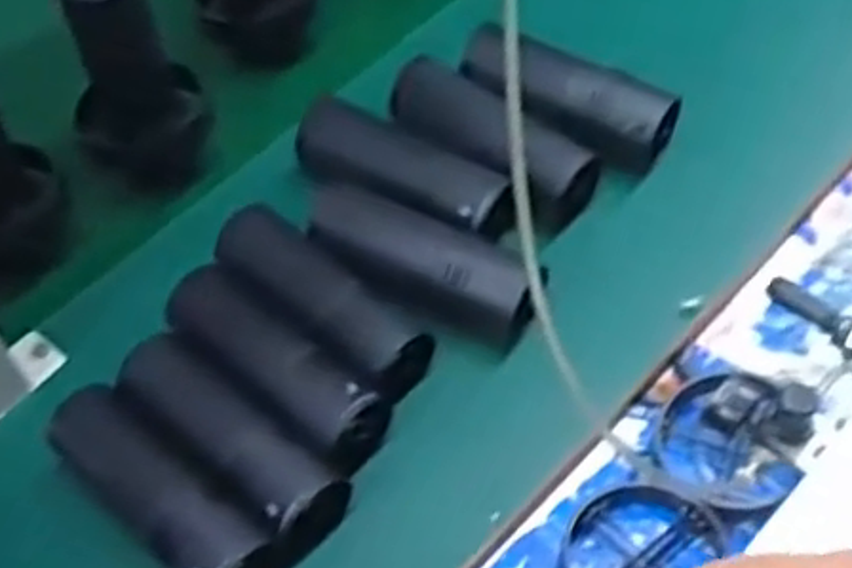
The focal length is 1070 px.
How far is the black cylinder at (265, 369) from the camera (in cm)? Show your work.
Endpoints: (175, 287), (377, 448)
Actual size ≈ 16.7 cm
Size in the image = √((377 - 175)² + (448 - 287)²) = 258 px
Distance from the camera = focal length × actual size / size in the image = 1070 × 16.7 / 258 = 69.3 cm
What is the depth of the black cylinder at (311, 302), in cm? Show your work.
Endpoints: (227, 221), (421, 378)
Actual size ≈ 16.8 cm
Size in the image = √((421 - 227)² + (378 - 221)²) = 250 px
Distance from the camera = focal length × actual size / size in the image = 1070 × 16.8 / 250 = 71.9 cm
